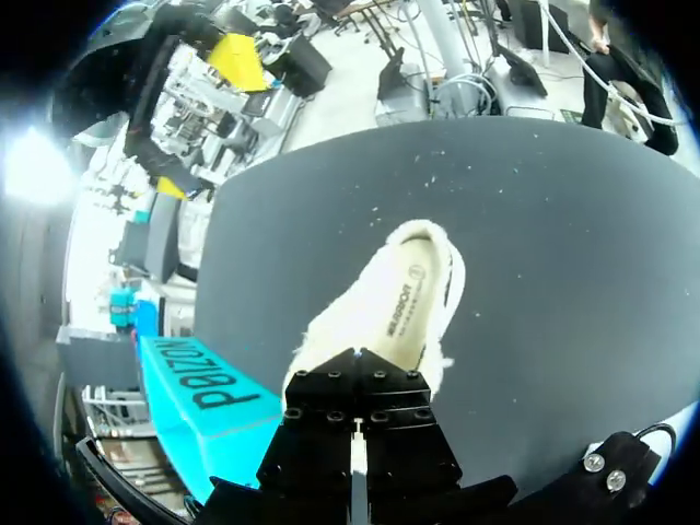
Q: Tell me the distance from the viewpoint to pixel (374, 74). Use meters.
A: 1.364
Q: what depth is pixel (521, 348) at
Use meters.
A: 0.166
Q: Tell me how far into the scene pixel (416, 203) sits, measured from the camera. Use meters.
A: 0.239
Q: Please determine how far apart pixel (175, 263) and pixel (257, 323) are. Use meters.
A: 0.888
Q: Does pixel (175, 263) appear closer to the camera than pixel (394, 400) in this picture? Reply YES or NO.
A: NO
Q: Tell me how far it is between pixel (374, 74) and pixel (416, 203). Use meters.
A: 1.884
